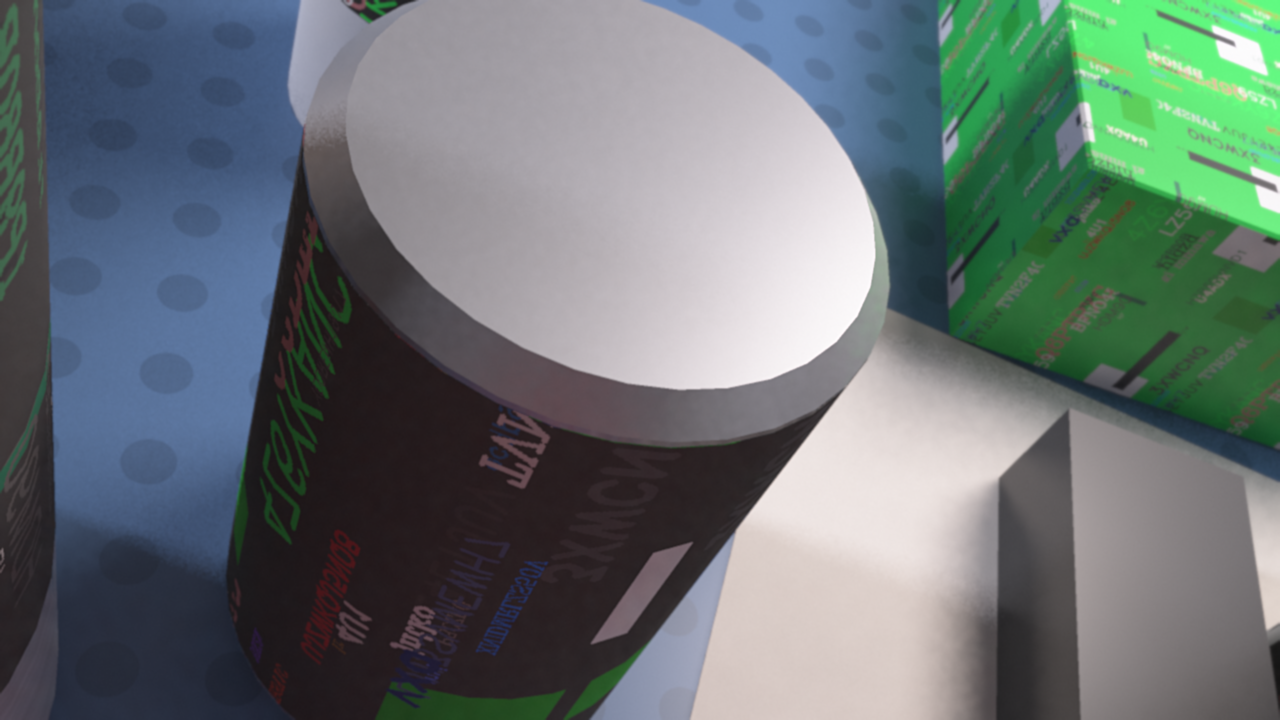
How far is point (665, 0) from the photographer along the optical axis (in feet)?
1.214

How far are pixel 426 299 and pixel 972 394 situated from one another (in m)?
0.208

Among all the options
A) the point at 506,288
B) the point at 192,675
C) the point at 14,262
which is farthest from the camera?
the point at 192,675

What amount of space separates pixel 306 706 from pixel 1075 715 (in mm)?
134

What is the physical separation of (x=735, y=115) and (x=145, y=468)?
130 millimetres

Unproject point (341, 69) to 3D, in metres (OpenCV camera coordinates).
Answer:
(-0.035, -0.034, 0.151)

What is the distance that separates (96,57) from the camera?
0.286 metres

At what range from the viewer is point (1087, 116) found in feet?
0.947

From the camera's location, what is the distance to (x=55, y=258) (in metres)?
0.251

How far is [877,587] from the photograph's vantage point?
10.57 inches

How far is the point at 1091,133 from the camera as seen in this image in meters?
0.285

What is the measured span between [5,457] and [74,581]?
0.309ft

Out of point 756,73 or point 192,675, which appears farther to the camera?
point 192,675

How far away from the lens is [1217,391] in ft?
1.065

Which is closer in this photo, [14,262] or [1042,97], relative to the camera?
[14,262]

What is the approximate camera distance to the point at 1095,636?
0.242 metres

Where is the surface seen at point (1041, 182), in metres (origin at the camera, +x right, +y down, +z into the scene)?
(0.093, -0.041, 0.298)

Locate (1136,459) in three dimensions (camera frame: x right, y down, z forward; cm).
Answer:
(10.6, 2.1, 27.5)

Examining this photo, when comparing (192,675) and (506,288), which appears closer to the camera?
(506,288)

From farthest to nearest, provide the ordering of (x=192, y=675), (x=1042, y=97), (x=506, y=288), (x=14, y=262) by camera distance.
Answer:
(x=1042, y=97) → (x=192, y=675) → (x=506, y=288) → (x=14, y=262)

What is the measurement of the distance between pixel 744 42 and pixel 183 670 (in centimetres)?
23.7

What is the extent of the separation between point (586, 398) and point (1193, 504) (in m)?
0.187

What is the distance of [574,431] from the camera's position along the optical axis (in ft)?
0.441
